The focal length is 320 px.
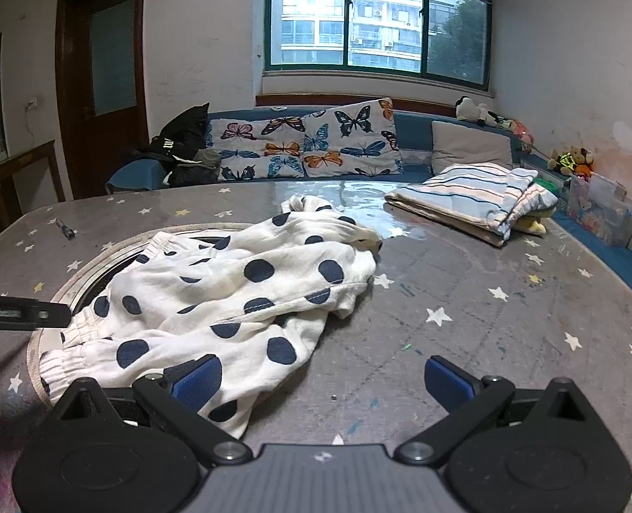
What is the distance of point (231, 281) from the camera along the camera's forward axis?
23.5 cm

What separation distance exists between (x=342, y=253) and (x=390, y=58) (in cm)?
288.0

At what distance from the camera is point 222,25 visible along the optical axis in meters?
1.666

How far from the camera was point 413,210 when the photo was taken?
461mm

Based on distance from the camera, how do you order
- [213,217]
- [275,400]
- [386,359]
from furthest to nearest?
1. [213,217]
2. [386,359]
3. [275,400]

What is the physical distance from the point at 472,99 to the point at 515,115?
1.423 ft

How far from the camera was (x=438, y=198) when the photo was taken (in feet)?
1.443

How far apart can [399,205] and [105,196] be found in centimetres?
59.9

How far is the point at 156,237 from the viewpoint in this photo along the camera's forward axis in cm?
35.7

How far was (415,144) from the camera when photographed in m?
1.917

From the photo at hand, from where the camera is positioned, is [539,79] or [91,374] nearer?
[91,374]

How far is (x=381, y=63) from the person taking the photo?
2437mm

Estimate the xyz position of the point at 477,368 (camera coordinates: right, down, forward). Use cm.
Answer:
(12.2, 8.3, 20.7)

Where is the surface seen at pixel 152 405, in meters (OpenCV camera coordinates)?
(-0.042, 0.037, 0.067)

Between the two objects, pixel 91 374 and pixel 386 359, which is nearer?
pixel 91 374

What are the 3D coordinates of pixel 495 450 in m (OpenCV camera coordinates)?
(0.034, 0.036, 0.045)

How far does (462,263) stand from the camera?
1.117ft

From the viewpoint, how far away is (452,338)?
0.776ft

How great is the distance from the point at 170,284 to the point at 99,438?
0.651 feet

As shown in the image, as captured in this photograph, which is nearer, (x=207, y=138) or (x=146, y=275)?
(x=146, y=275)

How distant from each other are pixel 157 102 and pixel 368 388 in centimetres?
236.3

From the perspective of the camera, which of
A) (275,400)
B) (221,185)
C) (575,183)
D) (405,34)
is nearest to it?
(275,400)

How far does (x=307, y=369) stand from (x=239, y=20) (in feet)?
7.493
